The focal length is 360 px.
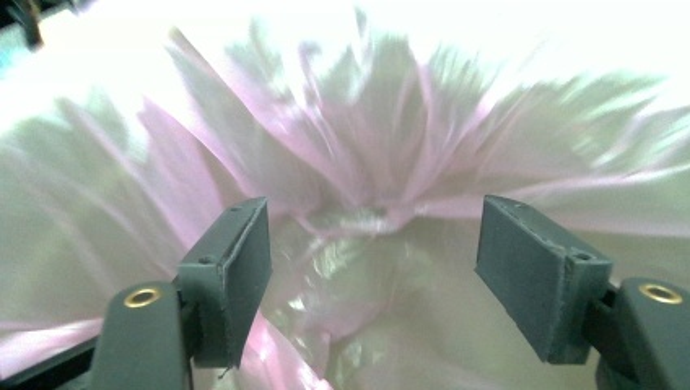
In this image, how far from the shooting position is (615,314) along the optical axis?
0.062 m

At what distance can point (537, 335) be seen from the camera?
7.7cm

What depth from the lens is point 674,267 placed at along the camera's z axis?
239 millimetres

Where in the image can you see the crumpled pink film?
[358,163]

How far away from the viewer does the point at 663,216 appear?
245mm

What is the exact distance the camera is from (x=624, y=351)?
2.37 inches

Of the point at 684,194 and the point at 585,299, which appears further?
the point at 684,194

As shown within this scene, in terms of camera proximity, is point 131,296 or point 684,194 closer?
point 131,296

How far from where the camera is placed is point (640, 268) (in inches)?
9.60

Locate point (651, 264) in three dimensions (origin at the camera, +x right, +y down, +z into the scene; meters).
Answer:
(0.212, 0.048, 0.243)

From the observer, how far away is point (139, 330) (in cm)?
5.6

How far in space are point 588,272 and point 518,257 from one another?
1.9 cm

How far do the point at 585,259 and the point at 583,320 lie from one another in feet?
0.041

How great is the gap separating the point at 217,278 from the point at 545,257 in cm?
6.7

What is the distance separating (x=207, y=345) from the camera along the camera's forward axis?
0.232 feet

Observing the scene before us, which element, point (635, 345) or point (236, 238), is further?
point (236, 238)

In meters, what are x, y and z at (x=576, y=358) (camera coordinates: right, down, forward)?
(0.048, 0.034, 0.072)

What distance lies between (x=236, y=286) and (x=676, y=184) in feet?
1.005
